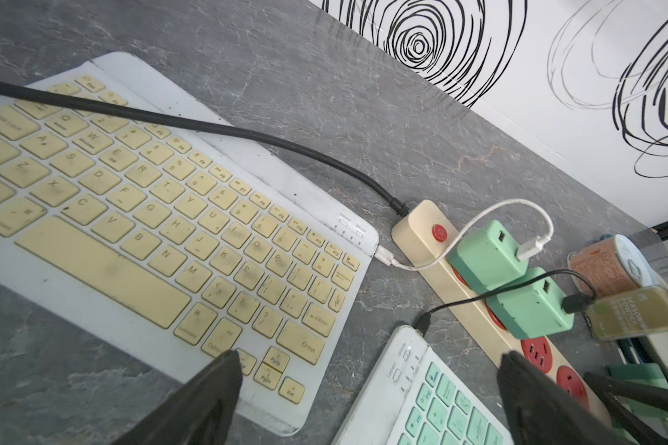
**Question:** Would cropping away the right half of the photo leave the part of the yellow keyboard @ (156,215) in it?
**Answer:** yes

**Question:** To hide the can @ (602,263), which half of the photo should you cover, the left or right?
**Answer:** right

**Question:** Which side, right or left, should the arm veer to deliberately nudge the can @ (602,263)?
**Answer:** right

